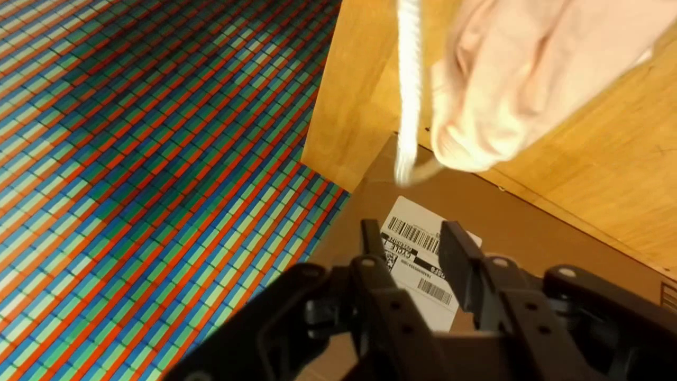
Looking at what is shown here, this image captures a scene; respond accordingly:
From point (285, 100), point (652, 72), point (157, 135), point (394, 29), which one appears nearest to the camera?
point (652, 72)

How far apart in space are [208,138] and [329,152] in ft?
1.430

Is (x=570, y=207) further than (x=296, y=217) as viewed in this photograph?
No

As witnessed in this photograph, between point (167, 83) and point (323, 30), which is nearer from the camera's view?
point (167, 83)

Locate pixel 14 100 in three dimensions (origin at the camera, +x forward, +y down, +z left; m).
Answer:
(0.833, -0.197, 0.698)

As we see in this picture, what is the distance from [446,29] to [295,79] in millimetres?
720

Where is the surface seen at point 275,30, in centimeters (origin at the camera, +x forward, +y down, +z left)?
(107.3, -44.8, 17.9)

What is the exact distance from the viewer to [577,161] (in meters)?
0.387

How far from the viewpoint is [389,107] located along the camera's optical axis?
464 millimetres

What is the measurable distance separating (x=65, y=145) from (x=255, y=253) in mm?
461

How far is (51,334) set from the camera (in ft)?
2.276

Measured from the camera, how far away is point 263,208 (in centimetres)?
87.4

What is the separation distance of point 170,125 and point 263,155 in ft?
0.727

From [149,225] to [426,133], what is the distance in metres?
0.617

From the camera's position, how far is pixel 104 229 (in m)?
0.779

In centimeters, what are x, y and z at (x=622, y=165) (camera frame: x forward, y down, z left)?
(36.7, -2.5, -26.7)

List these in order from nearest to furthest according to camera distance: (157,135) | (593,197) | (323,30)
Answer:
(593,197) → (157,135) → (323,30)

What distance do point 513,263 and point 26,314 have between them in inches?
33.94

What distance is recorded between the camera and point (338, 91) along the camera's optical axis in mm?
486

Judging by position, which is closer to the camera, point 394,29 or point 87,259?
point 394,29

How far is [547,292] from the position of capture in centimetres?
11.7

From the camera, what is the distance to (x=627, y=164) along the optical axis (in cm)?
36.4

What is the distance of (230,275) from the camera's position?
803 millimetres
